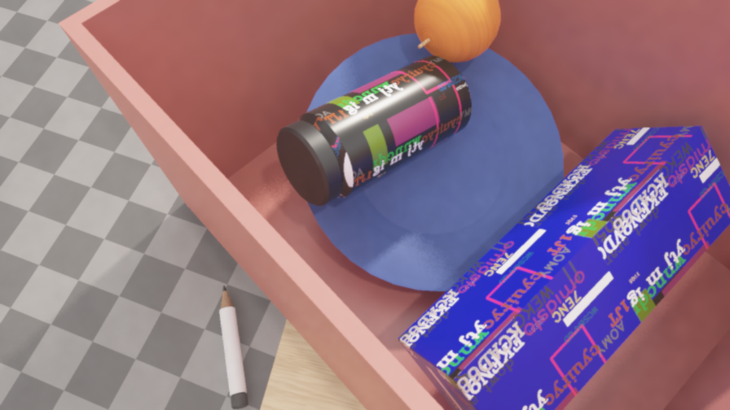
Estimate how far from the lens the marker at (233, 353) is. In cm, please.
43.5 centimetres
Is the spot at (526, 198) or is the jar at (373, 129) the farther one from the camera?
the spot at (526, 198)
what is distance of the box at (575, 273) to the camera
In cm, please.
33.4 centimetres
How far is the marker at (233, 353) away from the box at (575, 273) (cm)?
25.8 centimetres
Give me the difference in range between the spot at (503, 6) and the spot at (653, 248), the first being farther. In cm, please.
10.8 centimetres
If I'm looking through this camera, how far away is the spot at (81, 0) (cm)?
62.8 centimetres
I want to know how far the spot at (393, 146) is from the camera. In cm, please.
37.9 centimetres
